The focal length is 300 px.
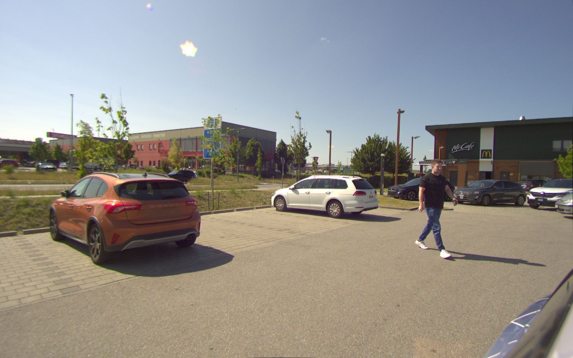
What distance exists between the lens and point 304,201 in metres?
11.5

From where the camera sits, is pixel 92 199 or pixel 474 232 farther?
pixel 474 232

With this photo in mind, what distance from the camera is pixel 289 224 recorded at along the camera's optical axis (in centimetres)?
899

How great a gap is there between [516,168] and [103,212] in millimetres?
52004

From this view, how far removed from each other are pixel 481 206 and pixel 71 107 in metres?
48.2

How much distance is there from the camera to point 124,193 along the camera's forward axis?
16.3ft

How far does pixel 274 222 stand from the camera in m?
9.28

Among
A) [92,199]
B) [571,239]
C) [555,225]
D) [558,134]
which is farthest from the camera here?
[558,134]

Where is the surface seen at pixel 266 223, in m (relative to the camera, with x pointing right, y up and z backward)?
(-0.49, -1.42, -9.11)

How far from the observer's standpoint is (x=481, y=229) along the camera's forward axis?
27.0 feet

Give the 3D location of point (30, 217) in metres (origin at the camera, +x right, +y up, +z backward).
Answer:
(-10.59, -1.72, -12.46)

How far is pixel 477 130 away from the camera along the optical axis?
44747 millimetres

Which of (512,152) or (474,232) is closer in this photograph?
(474,232)

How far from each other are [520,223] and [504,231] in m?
2.51

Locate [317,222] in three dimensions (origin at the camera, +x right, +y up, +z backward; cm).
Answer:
(110, -143, -944)

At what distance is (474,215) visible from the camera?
37.8ft

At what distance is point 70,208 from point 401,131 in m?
20.0

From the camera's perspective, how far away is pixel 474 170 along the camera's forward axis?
44969 mm

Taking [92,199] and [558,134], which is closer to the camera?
[92,199]

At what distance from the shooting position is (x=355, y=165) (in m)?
38.8

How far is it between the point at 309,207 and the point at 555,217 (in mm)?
9631

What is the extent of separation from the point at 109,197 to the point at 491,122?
165 ft

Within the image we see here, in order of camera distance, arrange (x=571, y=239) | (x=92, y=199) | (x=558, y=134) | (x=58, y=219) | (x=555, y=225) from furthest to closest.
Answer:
1. (x=558, y=134)
2. (x=555, y=225)
3. (x=571, y=239)
4. (x=58, y=219)
5. (x=92, y=199)
